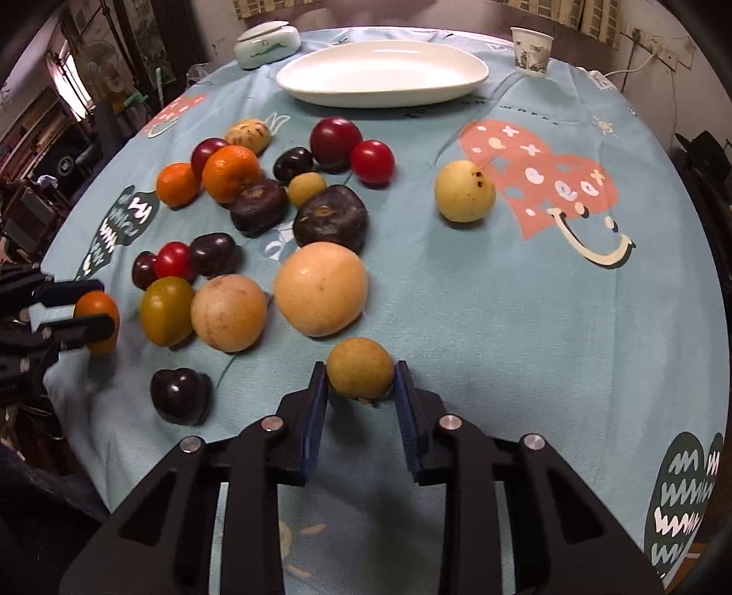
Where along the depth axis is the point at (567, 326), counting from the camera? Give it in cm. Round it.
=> It's 13cm away.
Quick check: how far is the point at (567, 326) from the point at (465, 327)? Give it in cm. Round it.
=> Close to 6cm.
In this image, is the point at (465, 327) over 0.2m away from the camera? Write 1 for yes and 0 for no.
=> 0
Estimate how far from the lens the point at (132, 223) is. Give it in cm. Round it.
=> That's 21cm.
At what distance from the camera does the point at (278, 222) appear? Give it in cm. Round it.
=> The camera is 18cm from the point at (278, 222).
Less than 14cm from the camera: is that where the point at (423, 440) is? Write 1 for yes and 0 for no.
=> 1
